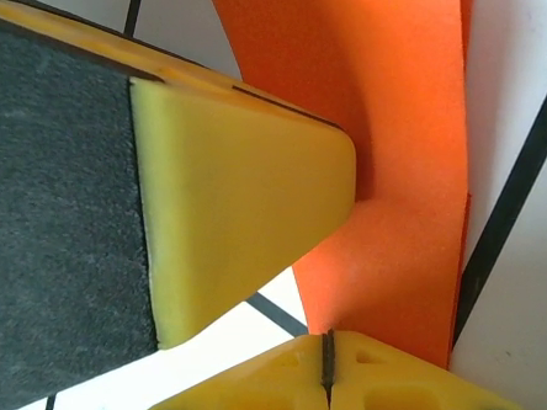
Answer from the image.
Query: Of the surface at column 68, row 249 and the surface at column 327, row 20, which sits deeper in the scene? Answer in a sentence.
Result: The surface at column 327, row 20 is the more distant one.
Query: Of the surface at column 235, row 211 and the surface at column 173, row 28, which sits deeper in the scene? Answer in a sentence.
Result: The surface at column 173, row 28 is the more distant one.
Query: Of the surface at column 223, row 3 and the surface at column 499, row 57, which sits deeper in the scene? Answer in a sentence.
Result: The surface at column 223, row 3 is the more distant one.
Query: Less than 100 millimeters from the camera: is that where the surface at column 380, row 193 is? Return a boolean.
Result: true
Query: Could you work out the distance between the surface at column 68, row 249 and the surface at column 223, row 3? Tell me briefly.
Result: Somewhere around 66 millimeters.
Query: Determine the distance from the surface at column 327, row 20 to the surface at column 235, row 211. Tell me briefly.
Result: Approximately 42 millimeters.
